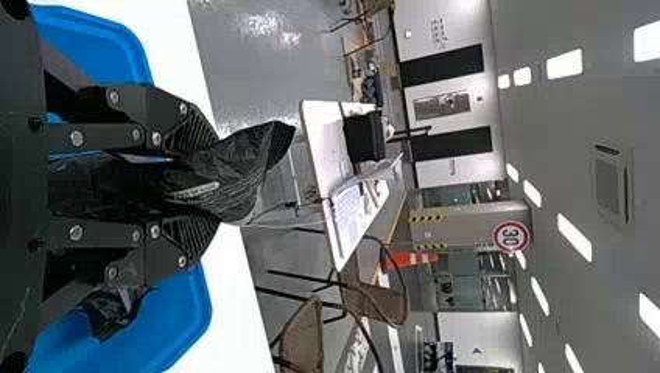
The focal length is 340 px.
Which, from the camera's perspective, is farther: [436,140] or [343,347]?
[436,140]

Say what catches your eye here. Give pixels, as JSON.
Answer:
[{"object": "black package", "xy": [234, 171]}]

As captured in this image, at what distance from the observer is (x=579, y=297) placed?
477.9 centimetres

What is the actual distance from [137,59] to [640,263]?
434.2 cm

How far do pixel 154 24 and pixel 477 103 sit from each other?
33.229 feet

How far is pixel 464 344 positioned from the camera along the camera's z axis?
359.80 inches

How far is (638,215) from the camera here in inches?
122.38

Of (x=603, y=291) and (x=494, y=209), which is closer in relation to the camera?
(x=603, y=291)

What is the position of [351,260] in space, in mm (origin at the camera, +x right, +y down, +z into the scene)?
(126, 462, 2071)

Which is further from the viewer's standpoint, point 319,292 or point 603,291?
point 603,291

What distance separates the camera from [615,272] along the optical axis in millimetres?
3692

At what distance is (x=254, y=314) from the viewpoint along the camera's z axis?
0.583 m

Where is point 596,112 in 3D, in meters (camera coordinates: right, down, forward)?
(2.955, -0.808, 3.699)

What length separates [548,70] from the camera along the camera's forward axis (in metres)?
5.014

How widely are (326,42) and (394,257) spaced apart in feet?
10.057

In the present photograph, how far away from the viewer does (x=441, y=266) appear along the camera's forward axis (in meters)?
9.870

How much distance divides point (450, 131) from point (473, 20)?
9.759ft

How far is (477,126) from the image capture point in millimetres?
9476
